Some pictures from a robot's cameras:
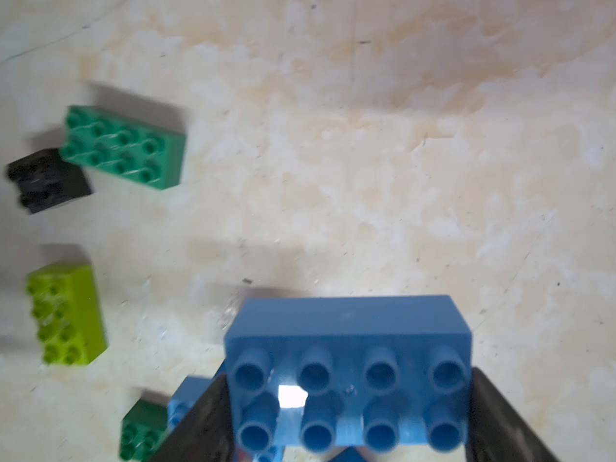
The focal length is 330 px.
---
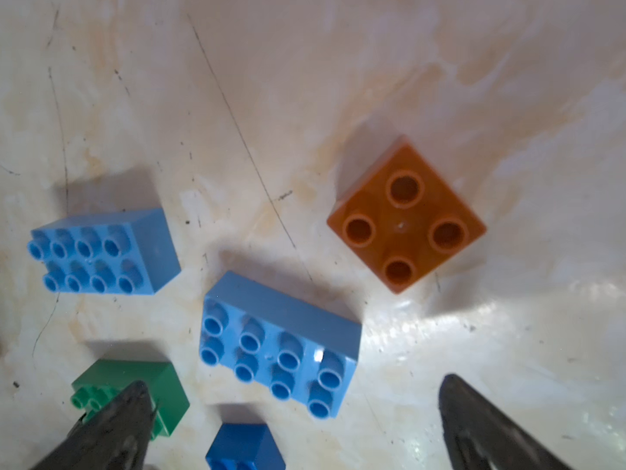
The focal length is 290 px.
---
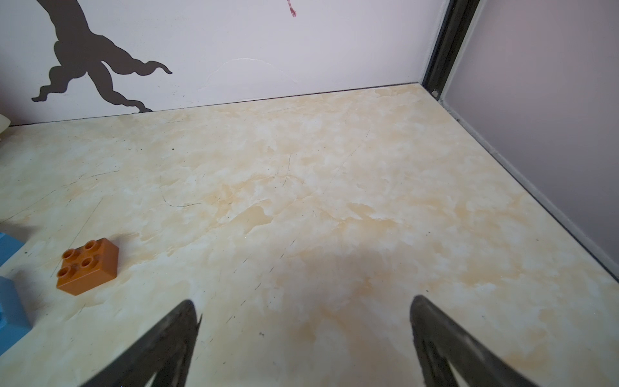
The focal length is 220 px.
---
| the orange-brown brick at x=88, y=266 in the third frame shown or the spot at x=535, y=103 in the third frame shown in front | the orange-brown brick at x=88, y=266 in the third frame shown |
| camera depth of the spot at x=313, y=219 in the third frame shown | 22.3 centimetres |
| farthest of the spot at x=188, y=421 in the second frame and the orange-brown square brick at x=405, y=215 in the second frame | the spot at x=188, y=421 in the second frame |
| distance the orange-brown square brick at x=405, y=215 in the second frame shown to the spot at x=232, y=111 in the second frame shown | 7.1 centimetres |
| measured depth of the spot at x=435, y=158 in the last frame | 27.2 centimetres |
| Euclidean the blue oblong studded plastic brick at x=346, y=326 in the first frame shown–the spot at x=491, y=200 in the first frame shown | 14.8 centimetres |
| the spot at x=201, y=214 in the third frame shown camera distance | 23.5 centimetres |
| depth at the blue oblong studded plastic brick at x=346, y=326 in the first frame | 8.7 centimetres |
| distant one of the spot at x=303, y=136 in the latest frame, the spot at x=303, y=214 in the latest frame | the spot at x=303, y=136 in the latest frame |
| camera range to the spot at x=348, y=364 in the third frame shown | 14.7 centimetres |
